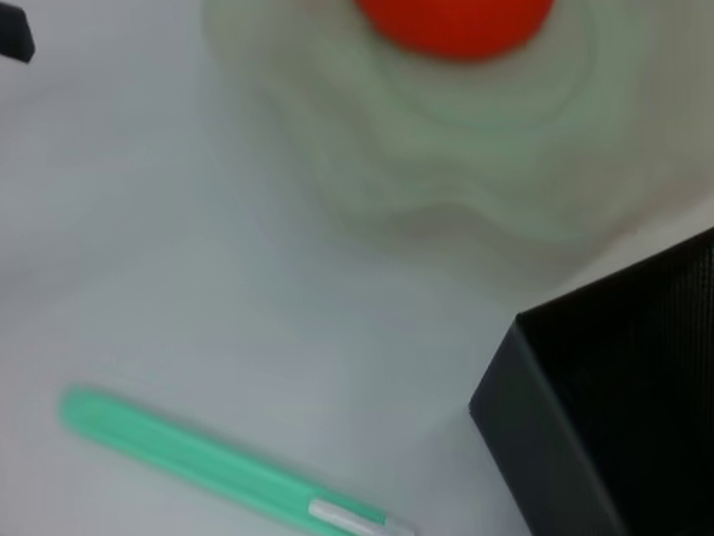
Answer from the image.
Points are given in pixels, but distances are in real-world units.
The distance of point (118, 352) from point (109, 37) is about 13.0 cm.
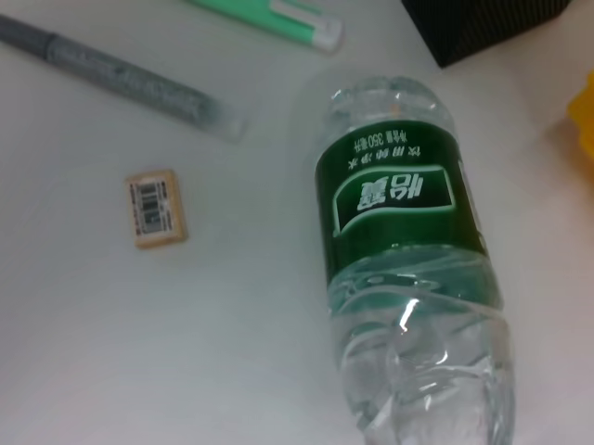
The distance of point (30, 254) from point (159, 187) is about 6.5 cm.
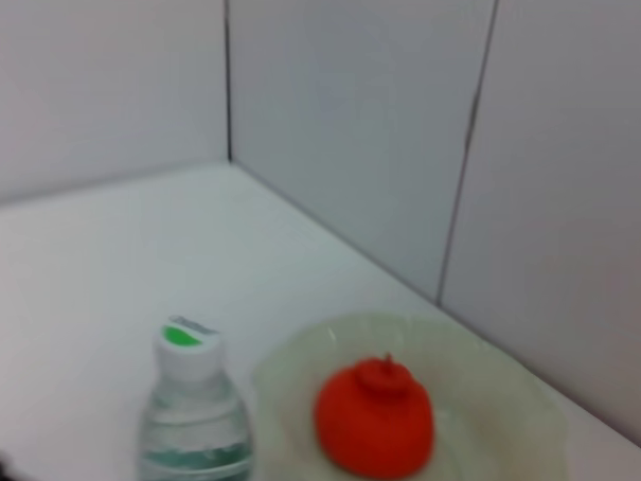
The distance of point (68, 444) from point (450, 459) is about 26.9 cm.
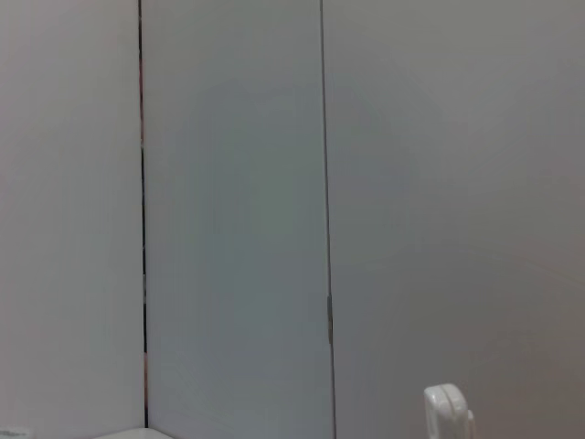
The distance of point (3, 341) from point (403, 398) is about 53.5 cm.
